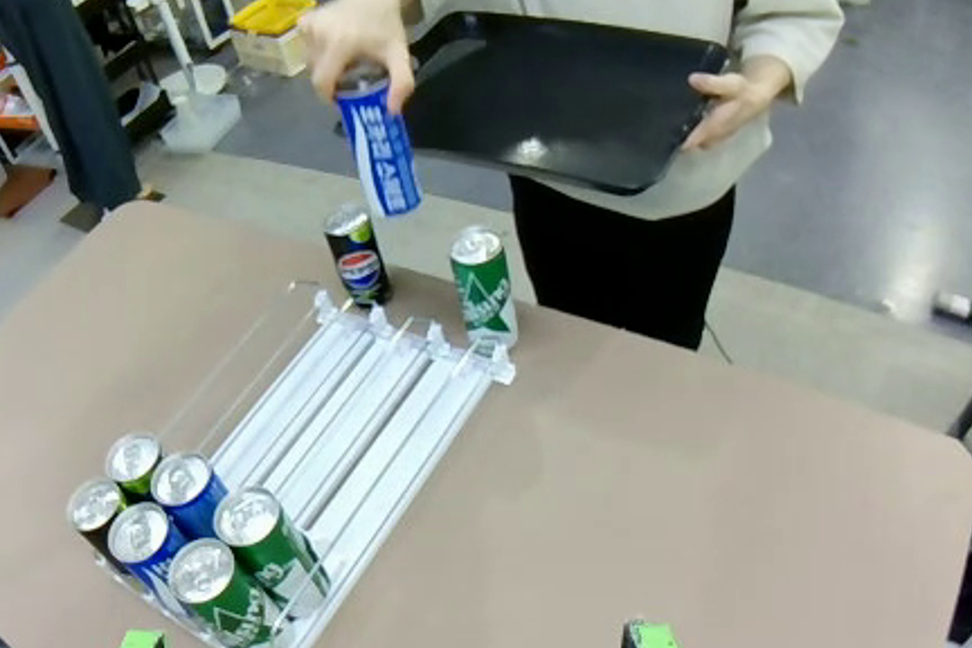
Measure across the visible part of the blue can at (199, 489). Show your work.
Physical span ≈ 4.8 cm
Endpoints: (169, 514), (217, 476)
Span in pixels = √((217 - 169)² + (514 - 476)²) = 61 px
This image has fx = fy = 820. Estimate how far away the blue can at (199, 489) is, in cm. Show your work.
Depth = focal length × physical span / span in pixels = 820 × 4.8 / 61 = 64.5 cm
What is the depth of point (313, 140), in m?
2.889
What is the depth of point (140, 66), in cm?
322.3
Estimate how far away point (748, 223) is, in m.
2.155
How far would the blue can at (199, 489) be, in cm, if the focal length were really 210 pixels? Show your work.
Depth = focal length × physical span / span in pixels = 210 × 4.8 / 61 = 16.5 cm
